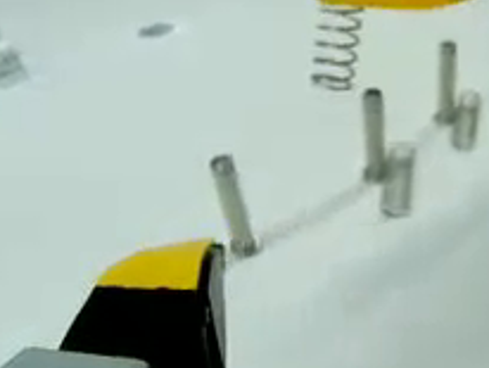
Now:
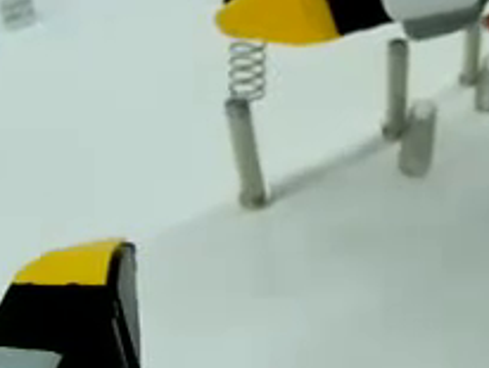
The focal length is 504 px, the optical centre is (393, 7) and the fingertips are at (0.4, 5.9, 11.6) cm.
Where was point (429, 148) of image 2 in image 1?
[410, 188]
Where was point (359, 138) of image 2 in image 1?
[341, 185]
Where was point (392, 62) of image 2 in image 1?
[367, 112]
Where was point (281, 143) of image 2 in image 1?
[264, 195]
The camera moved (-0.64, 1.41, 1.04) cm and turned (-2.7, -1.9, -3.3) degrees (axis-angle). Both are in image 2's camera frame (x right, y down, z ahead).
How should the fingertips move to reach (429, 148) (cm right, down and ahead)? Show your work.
Match in image 1: (410, 188)
Lens distortion: too large to triangulate
Depth ~ 26.2 cm
Right of the camera ~ 1.9 cm
Down from the camera ~ 7.6 cm
Offset = (right, down, depth) - fingertips = (1.9, 7.6, 26.2) - (0.4, 5.9, 11.6) = (1.5, 1.7, 14.6) cm
If I closed now, would that point be between the fingertips? no
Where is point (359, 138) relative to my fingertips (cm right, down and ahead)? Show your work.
Match in image 1: (341, 185)
Lens distortion: too large to triangulate
Depth ~ 27.9 cm
Right of the camera ~ -1.9 cm
Down from the camera ~ 7.5 cm
Offset = (right, down, depth) - fingertips = (-1.9, 7.5, 27.9) - (0.4, 5.9, 11.6) = (-2.3, 1.6, 16.3) cm
If I closed now, would that point be between the fingertips? no
